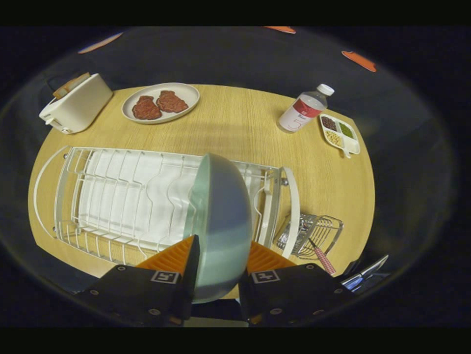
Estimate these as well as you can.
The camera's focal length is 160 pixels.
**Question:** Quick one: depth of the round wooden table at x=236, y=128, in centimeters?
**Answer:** 34.2

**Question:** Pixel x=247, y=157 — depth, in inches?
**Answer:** 12.8

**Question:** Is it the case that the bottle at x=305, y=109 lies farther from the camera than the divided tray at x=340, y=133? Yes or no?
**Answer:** No.

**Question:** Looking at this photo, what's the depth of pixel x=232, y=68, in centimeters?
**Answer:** 36.3

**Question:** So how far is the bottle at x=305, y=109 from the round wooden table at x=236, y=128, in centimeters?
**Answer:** 15.6

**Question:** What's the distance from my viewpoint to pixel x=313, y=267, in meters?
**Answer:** 0.074

